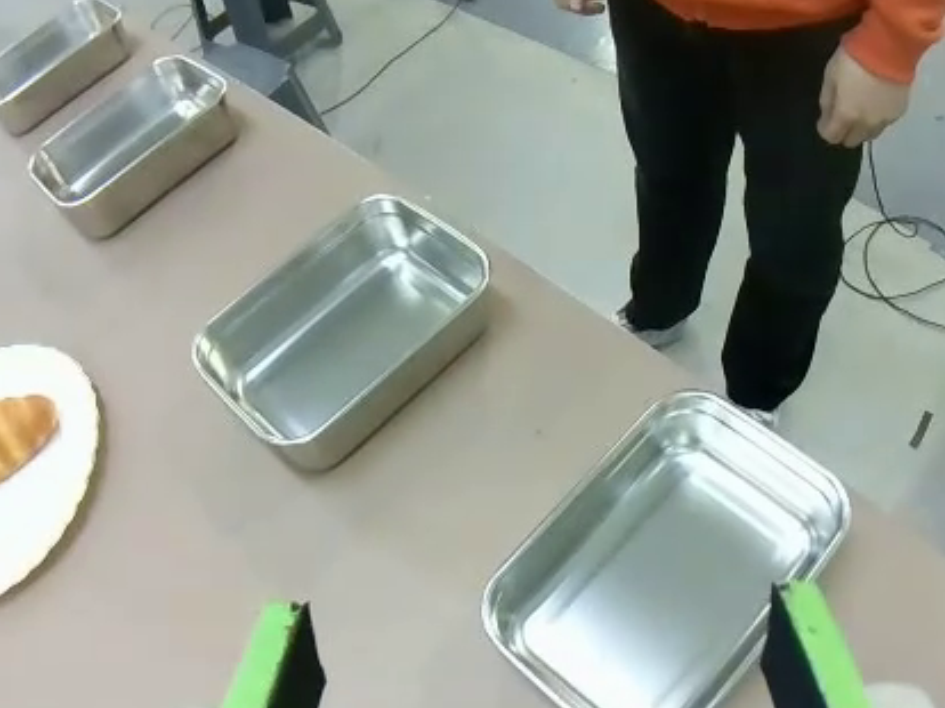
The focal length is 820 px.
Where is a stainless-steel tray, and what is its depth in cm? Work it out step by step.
Location: (318, 357)
Edges: (244, 420), (453, 229)
Span in the image = √((453 - 244)² + (420 - 229)²) = 283 px
Physical span ≈ 19.0 cm
Depth = focal length · physical span / span in the image = 820 · 19.0 / 283 = 55.1 cm
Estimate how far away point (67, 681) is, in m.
0.457
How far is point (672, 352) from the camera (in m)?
1.581
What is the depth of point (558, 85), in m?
2.077
